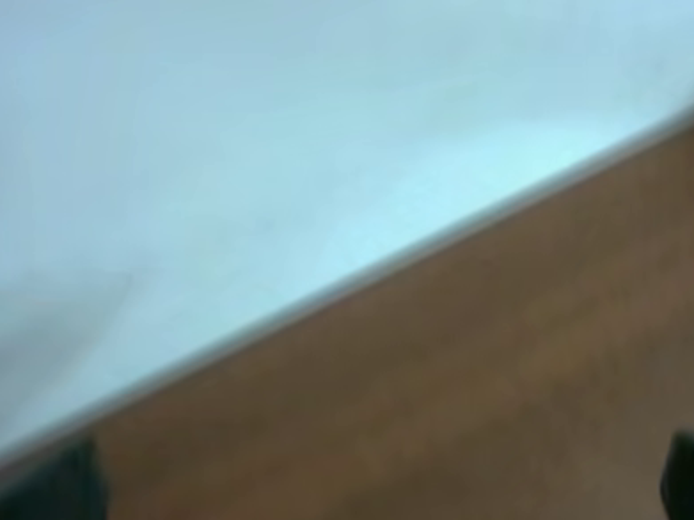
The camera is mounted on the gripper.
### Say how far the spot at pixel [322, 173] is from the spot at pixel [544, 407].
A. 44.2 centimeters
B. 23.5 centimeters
B

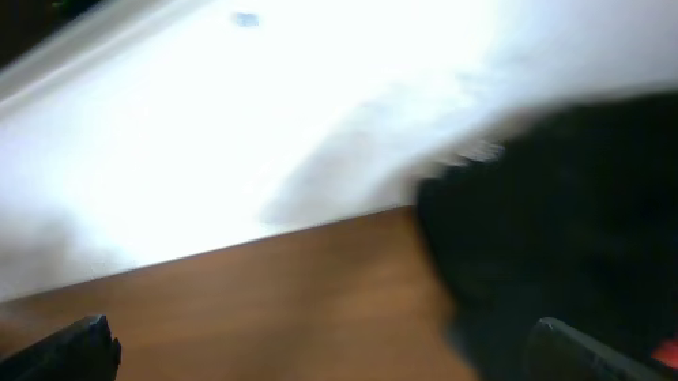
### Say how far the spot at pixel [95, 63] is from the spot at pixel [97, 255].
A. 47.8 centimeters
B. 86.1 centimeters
A

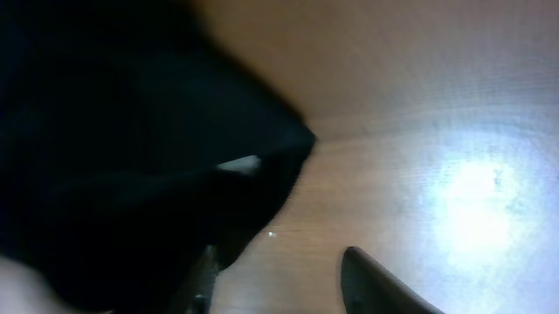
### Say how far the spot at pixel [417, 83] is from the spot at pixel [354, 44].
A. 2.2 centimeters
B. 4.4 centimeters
B

